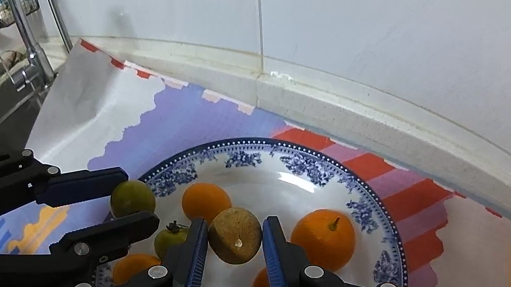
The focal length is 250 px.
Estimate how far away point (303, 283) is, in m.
0.078
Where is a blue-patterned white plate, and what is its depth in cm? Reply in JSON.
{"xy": [268, 176], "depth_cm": 20.0}
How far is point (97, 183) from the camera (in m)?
0.134
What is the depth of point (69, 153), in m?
0.255
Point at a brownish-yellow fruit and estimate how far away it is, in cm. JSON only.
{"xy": [234, 232], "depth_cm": 12.3}
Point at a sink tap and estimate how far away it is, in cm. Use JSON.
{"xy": [37, 59], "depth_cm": 39.1}
